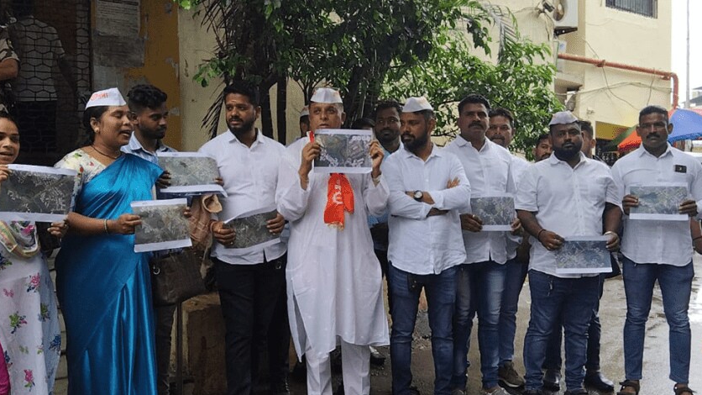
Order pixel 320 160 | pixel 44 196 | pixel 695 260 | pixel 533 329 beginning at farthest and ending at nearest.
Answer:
pixel 695 260 > pixel 533 329 > pixel 320 160 > pixel 44 196

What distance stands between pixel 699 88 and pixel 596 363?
48.5m

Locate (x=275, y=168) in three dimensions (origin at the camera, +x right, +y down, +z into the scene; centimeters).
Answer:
(-47, -18, 420)

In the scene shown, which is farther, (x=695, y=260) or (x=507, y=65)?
(x=695, y=260)

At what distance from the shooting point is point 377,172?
13.4 feet

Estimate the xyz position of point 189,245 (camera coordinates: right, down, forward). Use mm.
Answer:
(-855, 255, 3573)

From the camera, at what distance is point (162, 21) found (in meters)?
6.21

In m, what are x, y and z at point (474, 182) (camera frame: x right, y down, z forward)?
(0.90, -0.11, 4.94)

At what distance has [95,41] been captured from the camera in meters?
5.86

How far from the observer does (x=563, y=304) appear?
15.8 ft

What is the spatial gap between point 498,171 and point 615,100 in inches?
481

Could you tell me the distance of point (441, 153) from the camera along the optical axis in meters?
4.60

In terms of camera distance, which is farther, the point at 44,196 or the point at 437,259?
the point at 437,259

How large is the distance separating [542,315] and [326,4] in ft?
8.67

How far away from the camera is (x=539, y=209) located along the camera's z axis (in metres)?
4.76

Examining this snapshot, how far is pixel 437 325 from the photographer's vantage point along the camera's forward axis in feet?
14.7

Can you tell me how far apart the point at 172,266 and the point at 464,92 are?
3.93 meters

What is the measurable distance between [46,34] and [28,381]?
11.4 ft

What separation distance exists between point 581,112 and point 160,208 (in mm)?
13680

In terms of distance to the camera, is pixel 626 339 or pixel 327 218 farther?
pixel 626 339

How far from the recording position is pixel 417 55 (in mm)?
5052

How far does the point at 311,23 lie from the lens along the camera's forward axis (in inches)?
190

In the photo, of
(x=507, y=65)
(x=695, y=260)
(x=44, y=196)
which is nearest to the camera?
(x=44, y=196)
